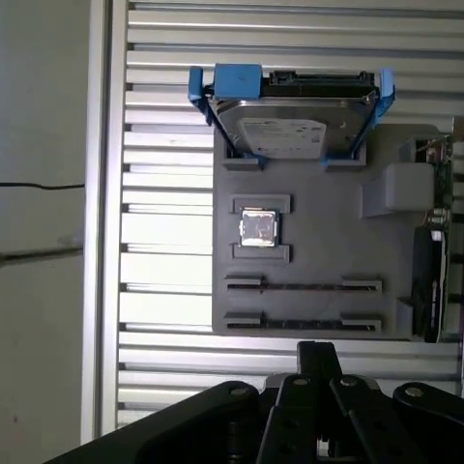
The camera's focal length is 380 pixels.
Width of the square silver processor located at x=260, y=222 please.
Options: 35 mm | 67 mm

35 mm

